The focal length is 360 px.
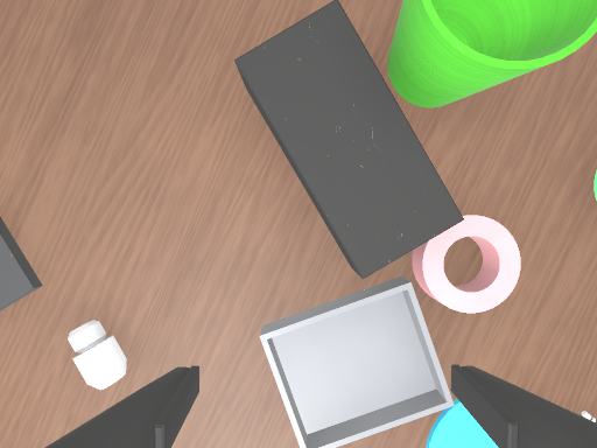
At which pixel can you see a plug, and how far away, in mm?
(97,355), 202 mm

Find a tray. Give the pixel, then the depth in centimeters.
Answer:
(356, 365), 22.1 centimeters

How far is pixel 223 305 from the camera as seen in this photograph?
0.732 feet

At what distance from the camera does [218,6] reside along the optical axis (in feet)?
0.714

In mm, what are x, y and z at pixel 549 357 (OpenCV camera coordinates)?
(157, 83, 225)

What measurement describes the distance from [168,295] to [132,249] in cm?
3.6

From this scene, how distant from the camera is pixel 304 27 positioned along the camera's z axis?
0.177 m

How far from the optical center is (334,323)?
0.220 meters

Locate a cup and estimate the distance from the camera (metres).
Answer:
(487, 29), 0.198 metres

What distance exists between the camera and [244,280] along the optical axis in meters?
0.223

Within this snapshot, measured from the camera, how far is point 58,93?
21.9cm

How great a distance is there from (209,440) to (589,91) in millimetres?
318

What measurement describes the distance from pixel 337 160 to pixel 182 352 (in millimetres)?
151

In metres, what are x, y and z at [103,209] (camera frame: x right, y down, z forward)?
(-0.120, -0.009, 0.221)

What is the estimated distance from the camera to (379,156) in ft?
0.587

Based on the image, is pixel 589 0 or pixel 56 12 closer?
pixel 589 0

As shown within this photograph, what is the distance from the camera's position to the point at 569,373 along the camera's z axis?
0.225m

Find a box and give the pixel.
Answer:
(348, 140)

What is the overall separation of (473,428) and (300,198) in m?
0.177

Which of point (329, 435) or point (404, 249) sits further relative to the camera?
point (329, 435)

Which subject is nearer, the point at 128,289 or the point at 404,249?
the point at 404,249
